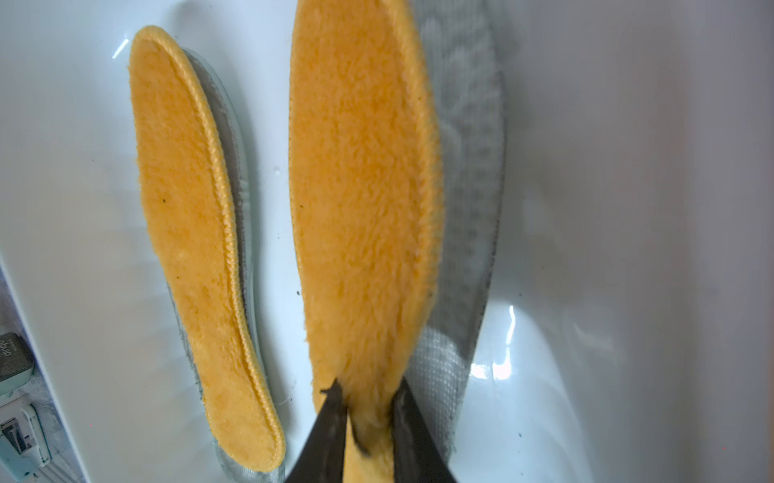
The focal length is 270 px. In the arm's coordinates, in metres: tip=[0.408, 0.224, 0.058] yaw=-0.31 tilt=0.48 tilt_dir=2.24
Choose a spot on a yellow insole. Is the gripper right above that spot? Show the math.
Yellow insole: pixel (184, 178)
Spot straight below the gripper: (373, 392)
Gap right in the picture ≈ -0.109 m
Gap up in the picture ≈ 0.069 m
Picture right, in the arm's axes = (cos(yaw), sin(yaw)) = (cos(-0.31), sin(-0.31)) = (0.952, -0.305)
Picture up, in the arm's axes = (-sin(yaw), cos(yaw)) = (0.305, 0.952)
Move = gap right * picture right + gap up * picture up = -0.109 * (0.952, -0.305) + 0.069 * (0.305, 0.952) = (-0.083, 0.099) m
Goal = tip + move = (0.408, 0.224) + (-0.083, 0.099) = (0.325, 0.323) m
Distance to move = sqrt((-0.083)^2 + 0.099^2) = 0.129 m
Lined up (within 0.02 m)? 0.129 >= 0.02, so no
